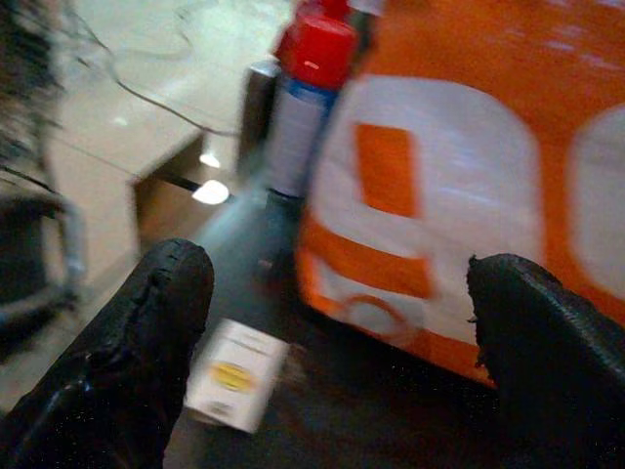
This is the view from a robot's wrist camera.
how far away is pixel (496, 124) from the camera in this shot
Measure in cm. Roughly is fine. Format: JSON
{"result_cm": 23}
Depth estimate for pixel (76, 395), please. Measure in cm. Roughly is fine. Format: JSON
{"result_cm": 6}
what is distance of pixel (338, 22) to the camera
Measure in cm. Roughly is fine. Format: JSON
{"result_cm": 37}
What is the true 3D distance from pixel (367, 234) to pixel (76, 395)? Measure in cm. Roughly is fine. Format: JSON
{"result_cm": 26}
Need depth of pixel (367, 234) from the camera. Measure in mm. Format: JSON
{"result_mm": 306}
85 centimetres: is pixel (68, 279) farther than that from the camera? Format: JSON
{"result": false}
